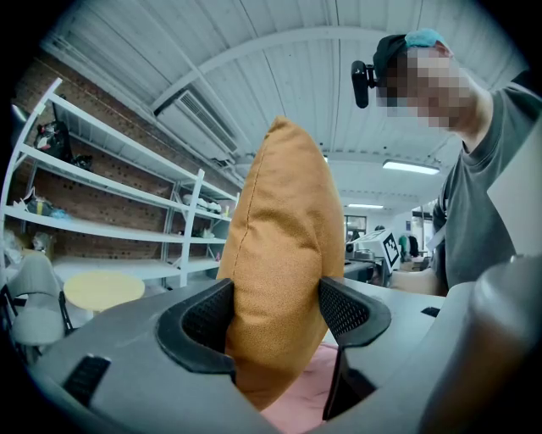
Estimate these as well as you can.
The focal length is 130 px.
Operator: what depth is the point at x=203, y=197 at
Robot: 7.8 feet.
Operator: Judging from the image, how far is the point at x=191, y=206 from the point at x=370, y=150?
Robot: 9.8 feet.
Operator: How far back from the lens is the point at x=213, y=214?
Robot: 6.2 feet.
